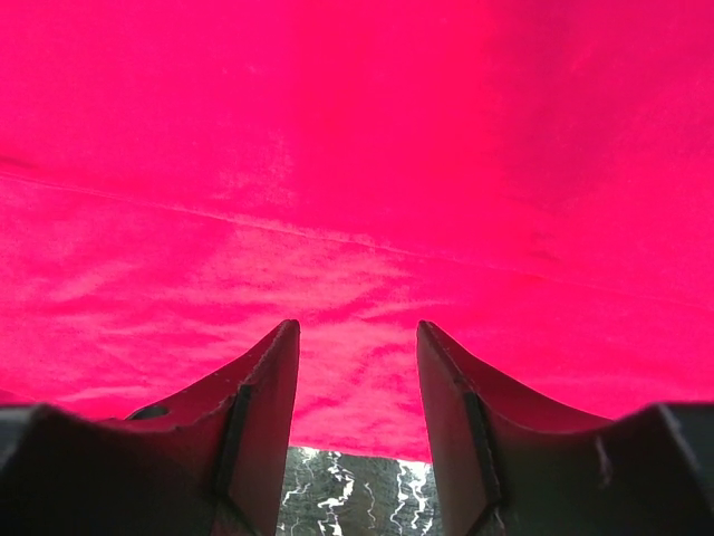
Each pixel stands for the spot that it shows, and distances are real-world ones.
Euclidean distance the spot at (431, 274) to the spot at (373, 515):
22 centimetres
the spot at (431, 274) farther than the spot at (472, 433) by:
14 centimetres
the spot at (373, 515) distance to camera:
33 centimetres
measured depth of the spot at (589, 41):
15 centimetres
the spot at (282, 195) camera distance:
20 centimetres
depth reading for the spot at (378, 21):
16 centimetres
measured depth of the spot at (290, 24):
17 centimetres
